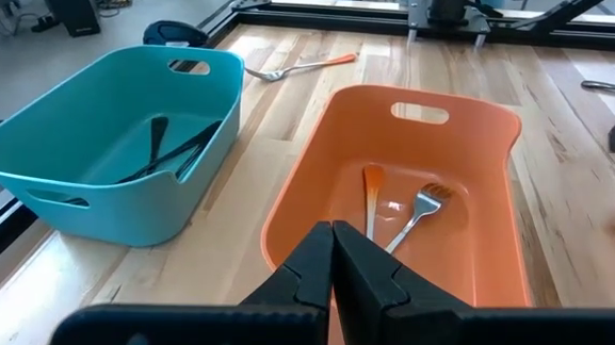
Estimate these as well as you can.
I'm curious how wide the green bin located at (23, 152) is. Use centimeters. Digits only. 20.9
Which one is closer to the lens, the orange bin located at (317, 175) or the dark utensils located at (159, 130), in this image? orange bin
